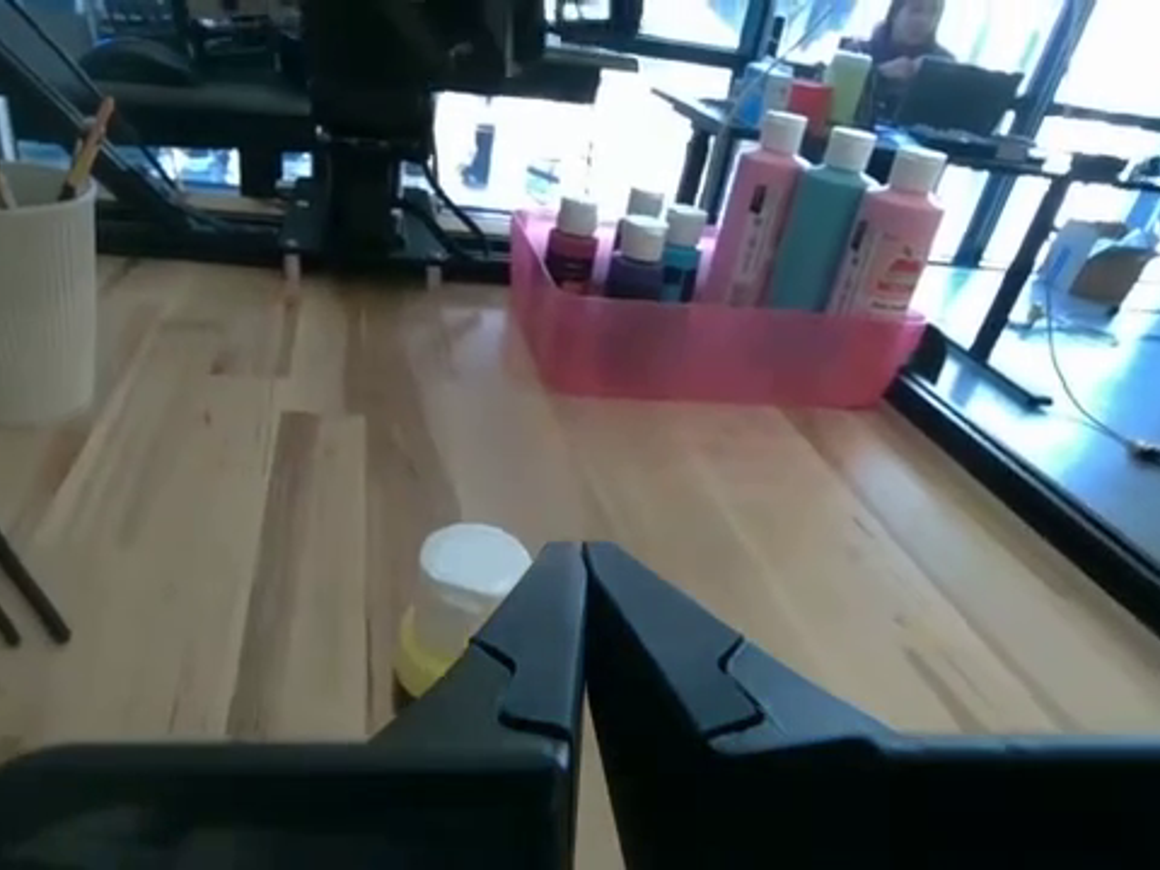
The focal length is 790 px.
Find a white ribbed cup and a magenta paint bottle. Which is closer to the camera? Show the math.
White ribbed cup: pixel (1, 264), depth ~ 33.6 cm
Magenta paint bottle: pixel (769, 172), depth ~ 52.8 cm
Depths: 33.6 < 52.8
Closer to the camera: white ribbed cup
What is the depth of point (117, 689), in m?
0.26
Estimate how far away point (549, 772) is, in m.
0.04
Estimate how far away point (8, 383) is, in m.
0.37
